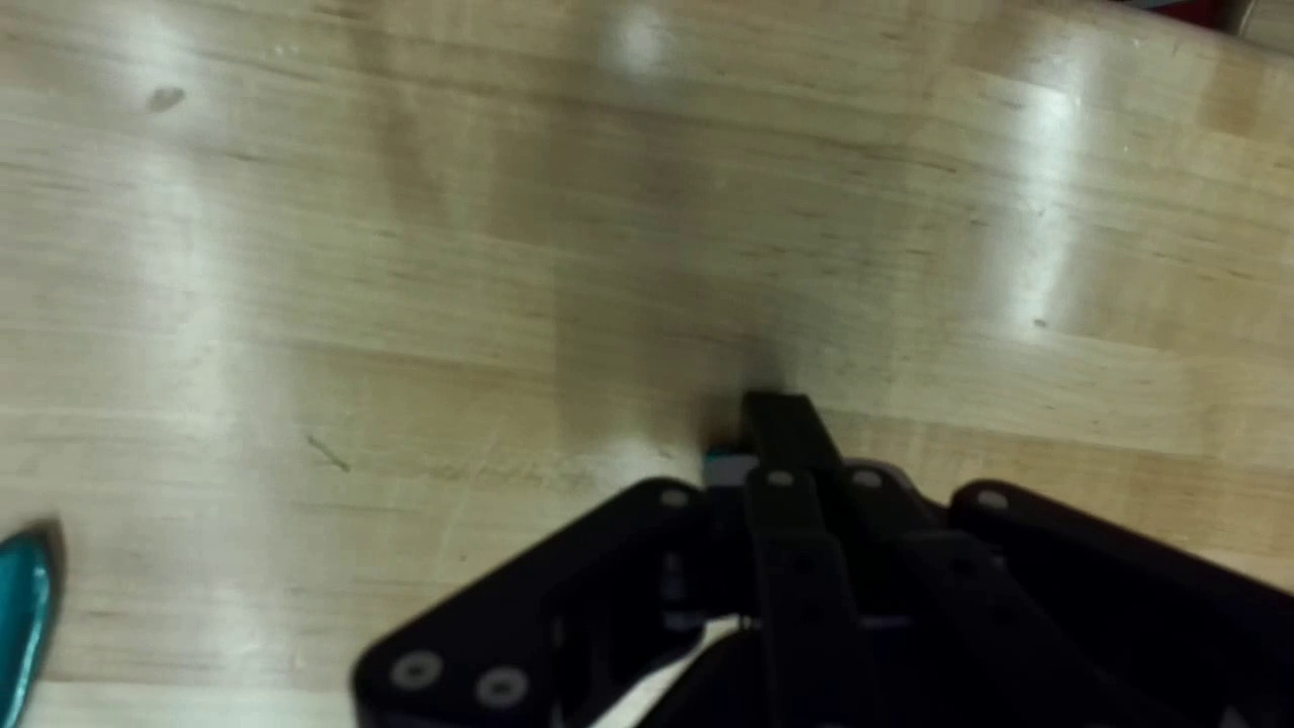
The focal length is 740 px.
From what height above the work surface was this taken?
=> approximately 6.0 inches
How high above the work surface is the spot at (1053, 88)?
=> approximately 0.0 inches
